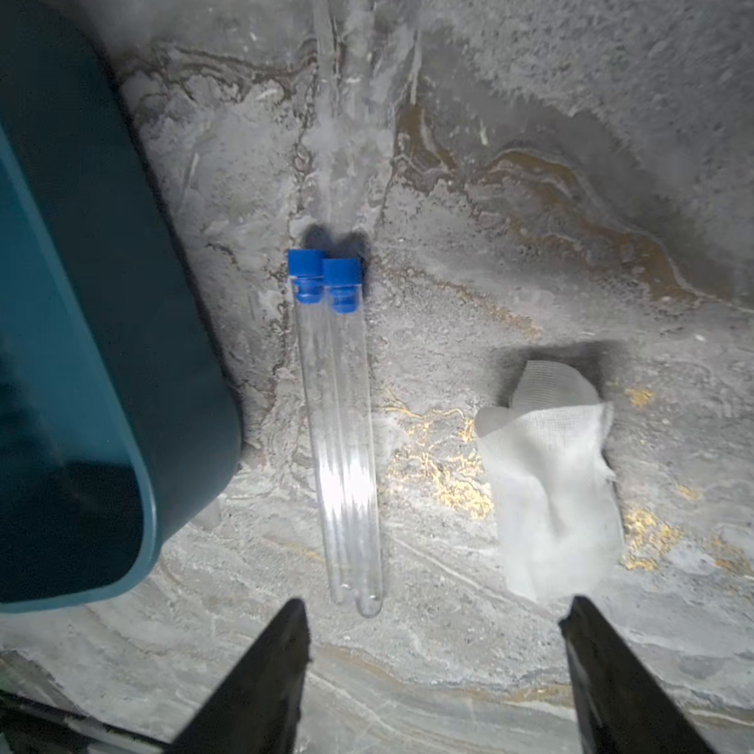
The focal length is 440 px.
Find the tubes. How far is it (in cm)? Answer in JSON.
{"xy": [340, 431], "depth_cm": 20.3}
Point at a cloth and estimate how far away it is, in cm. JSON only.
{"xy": [554, 492], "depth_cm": 15.8}
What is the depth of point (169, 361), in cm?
18.4
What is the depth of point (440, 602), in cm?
21.4
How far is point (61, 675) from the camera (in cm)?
32.4
